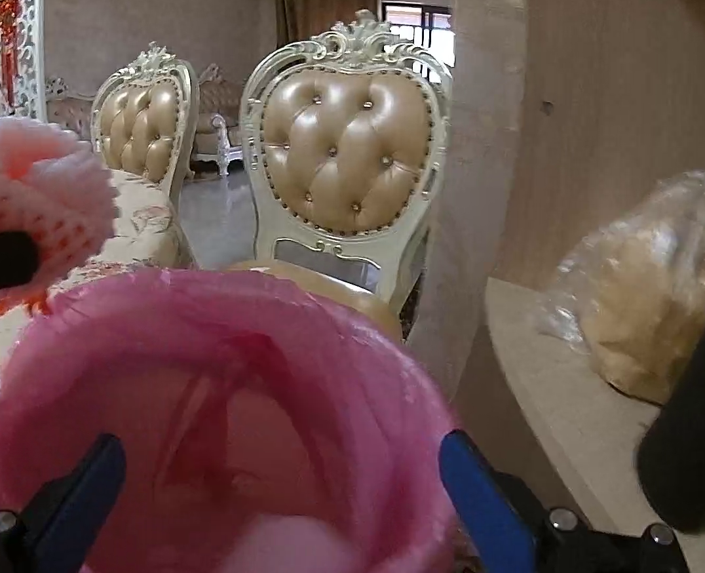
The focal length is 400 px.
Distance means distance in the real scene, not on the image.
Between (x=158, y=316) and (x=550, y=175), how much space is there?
11.04 inches

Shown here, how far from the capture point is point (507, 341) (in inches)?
9.13

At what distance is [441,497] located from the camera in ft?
0.460

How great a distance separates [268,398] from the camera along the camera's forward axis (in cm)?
29.1

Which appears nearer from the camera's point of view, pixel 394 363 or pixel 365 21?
pixel 394 363

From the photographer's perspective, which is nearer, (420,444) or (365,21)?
(420,444)

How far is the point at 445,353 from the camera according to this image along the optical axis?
35.8 centimetres

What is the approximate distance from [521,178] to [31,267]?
0.954 ft

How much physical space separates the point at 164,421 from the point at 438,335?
9.53 inches

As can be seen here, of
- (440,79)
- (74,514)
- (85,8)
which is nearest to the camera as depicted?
(74,514)

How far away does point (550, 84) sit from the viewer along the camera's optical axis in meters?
0.229

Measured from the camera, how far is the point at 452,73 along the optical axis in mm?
274

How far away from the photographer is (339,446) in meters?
0.274

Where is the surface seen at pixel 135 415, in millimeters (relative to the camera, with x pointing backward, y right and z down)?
(-230, -142, 85)

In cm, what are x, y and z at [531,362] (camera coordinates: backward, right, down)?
(-21.2, 10.3, 4.0)

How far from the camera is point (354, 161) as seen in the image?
2.734 feet

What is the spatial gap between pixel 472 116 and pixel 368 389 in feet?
0.691
